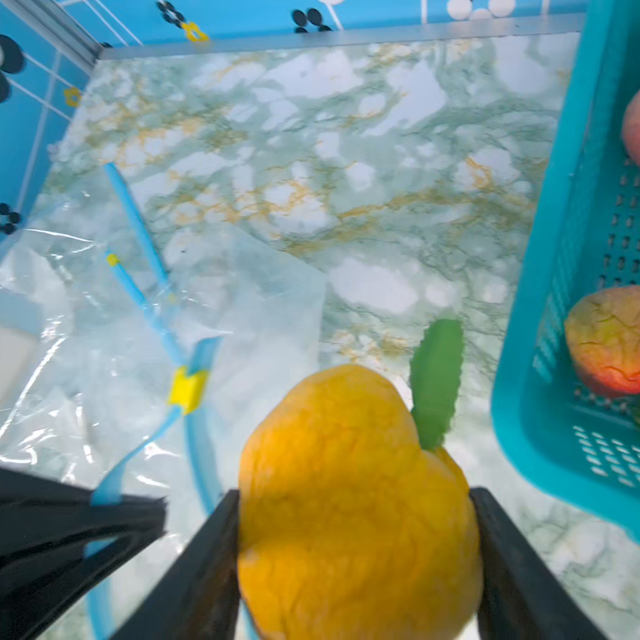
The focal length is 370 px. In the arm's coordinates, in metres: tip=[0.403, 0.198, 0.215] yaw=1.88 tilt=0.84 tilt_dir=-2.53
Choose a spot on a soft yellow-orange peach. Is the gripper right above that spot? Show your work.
Soft yellow-orange peach: at (343, 435)
Going straight down, the gripper lands at: (345, 511)
Gap right in the image ≈ 0.005 m
Gap up in the image ≈ 0.017 m
Image right, in the arm's axes = (cos(yaw), sin(yaw)) = (cos(1.88), sin(1.88)) = (-0.304, 0.953)
Image up, in the arm's axes = (-sin(yaw), cos(yaw)) = (-0.953, -0.304)
Move = gap right · image right + gap up · image up = 0.005 · (-0.304, 0.953) + 0.017 · (-0.953, -0.304) = (-0.018, 0.000) m
Goal = tip + move = (0.403, 0.198) + (-0.018, 0.000) = (0.385, 0.198) m
Distance to move = √((-0.018)² + 0.000²) = 0.018 m
Lined up (within 0.02 m)? 0.018 < 0.02, so yes
